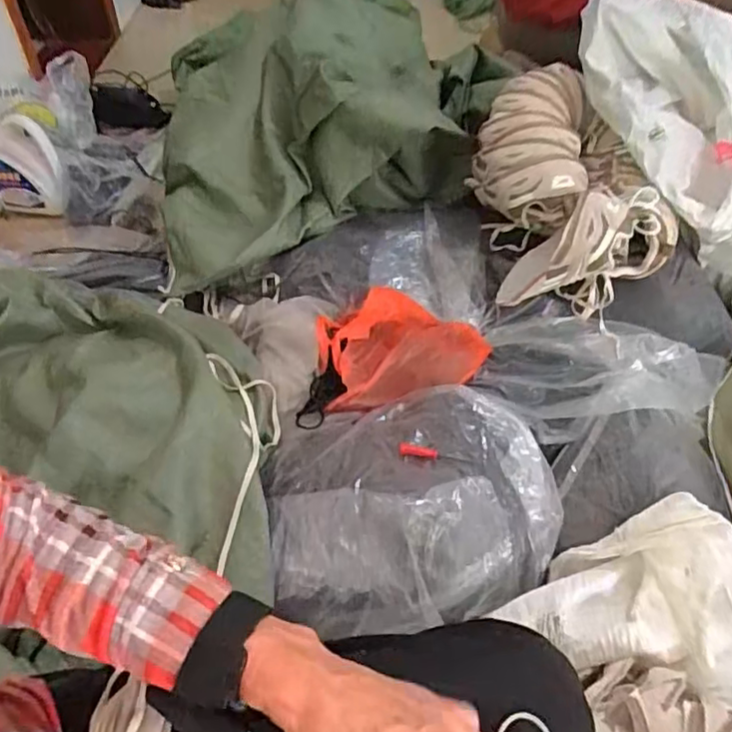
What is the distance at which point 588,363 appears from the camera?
958 mm

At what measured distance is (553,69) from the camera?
1116 millimetres

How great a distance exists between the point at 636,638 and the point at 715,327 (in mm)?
609

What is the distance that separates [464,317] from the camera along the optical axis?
102.6cm

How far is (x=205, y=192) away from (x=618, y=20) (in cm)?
80.4

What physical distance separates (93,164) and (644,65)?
1.211 metres

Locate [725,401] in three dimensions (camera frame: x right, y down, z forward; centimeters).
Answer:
(57.2, 5.7, 97.4)

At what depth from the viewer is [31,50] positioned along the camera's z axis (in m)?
1.682

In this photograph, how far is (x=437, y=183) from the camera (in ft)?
4.068

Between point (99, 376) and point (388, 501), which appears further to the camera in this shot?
point (99, 376)

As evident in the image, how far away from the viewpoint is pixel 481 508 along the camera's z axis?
0.723m

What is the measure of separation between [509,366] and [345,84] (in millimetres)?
594

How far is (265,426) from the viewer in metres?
0.876

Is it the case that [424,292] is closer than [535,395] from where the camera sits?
No

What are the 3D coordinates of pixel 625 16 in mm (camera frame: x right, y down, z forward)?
(461, -622, 1073)

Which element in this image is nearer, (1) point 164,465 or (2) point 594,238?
(1) point 164,465

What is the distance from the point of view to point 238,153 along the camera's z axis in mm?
1257

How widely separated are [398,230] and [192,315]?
407 mm

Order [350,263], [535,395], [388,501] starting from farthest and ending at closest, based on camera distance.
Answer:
1. [350,263]
2. [535,395]
3. [388,501]

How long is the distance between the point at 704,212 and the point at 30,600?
996 mm

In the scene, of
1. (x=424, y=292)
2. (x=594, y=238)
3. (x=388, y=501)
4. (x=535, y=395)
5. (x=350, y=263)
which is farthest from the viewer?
(x=350, y=263)

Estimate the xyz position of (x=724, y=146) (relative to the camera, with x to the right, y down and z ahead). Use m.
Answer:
(0.563, -0.346, 0.954)

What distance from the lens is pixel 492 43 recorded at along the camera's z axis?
1898 millimetres
